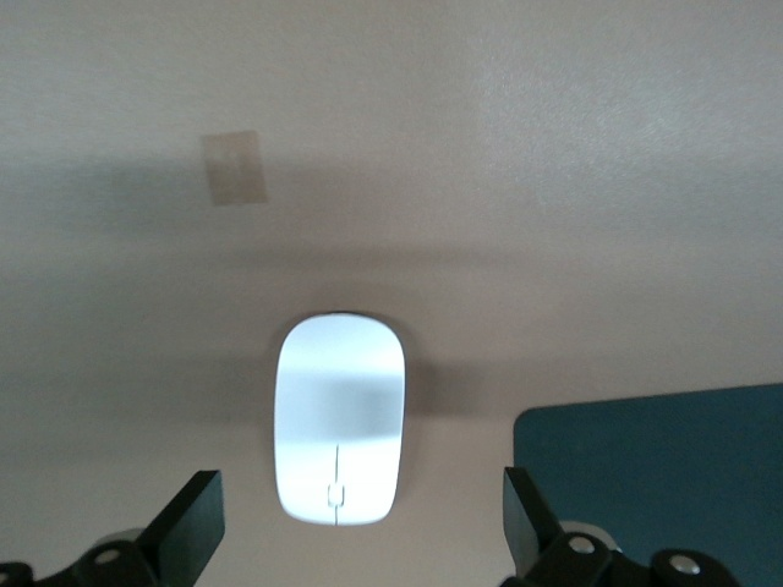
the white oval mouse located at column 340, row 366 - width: 2 in
